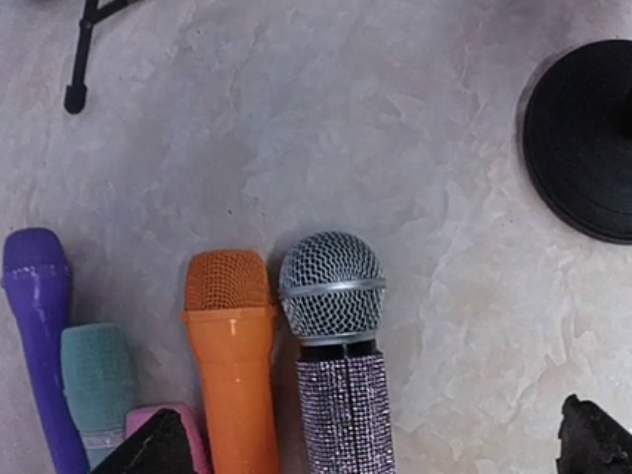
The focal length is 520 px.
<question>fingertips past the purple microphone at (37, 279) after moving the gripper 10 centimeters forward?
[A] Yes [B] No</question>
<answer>[B] No</answer>
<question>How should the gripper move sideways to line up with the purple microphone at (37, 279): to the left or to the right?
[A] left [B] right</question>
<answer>[A] left</answer>
